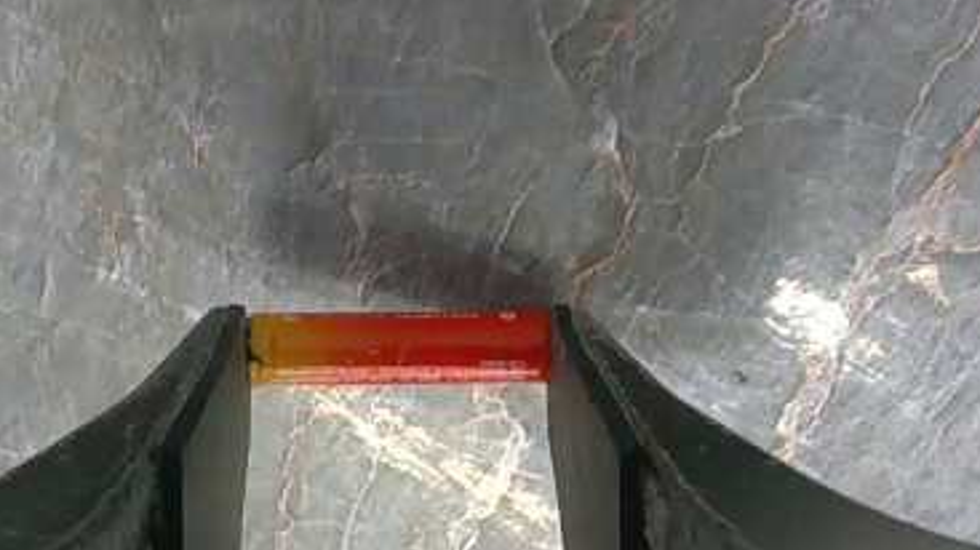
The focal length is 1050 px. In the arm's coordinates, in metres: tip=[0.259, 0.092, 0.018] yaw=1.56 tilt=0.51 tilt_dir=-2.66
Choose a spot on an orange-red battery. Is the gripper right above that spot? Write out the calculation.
Orange-red battery: pixel (401, 345)
Going straight down, the gripper lands at: (401, 340)
Error right in the picture ≈ 0.001 m
Error up in the picture ≈ 0.001 m
Picture right, in the arm's axes = (cos(yaw), sin(yaw)) = (cos(1.56), sin(1.56)) = (0.011, 1.000)
Picture up, in the arm's axes = (-sin(yaw), cos(yaw)) = (-1.000, 0.011)
Move = error right · picture right + error up · picture up = 0.001 · (0.011, 1.000) + 0.001 · (-1.000, 0.011) = (-0.001, 0.001) m
New position = tip + move = (0.259, 0.092) + (-0.001, 0.001) = (0.258, 0.093) m
Length of the move = √((-0.001)² + 0.001²) = 0.001 m
Lined up (within 0.02 m)? 0.001 < 0.02, so yes
